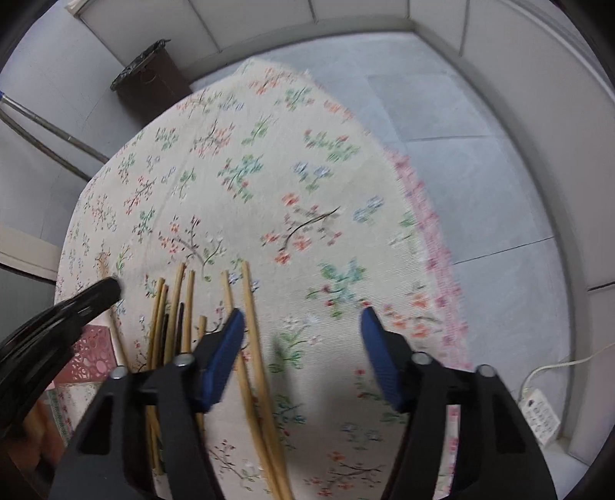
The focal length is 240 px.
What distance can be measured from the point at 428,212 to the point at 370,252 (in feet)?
0.202

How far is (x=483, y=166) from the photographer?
0.412 meters

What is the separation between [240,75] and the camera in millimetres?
238

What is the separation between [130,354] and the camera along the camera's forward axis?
194 millimetres

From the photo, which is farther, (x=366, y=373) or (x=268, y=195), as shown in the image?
(x=268, y=195)

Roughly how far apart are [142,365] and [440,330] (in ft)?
0.902

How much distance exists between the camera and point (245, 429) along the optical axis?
14.8 centimetres

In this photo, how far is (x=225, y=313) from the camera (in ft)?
0.582

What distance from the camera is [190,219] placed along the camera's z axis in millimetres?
202

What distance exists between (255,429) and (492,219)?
1.792 ft

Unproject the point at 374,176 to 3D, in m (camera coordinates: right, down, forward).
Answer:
(0.056, -0.061, 0.173)

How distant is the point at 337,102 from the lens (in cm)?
21.0

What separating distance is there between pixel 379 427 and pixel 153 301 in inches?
8.99

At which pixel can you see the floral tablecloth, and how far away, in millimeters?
[268,184], 188 millimeters

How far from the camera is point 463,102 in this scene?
46.5cm

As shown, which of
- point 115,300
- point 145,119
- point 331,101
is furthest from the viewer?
point 145,119

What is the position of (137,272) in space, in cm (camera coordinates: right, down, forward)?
(-17.8, 2.0, 21.0)

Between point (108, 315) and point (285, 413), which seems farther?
point (108, 315)
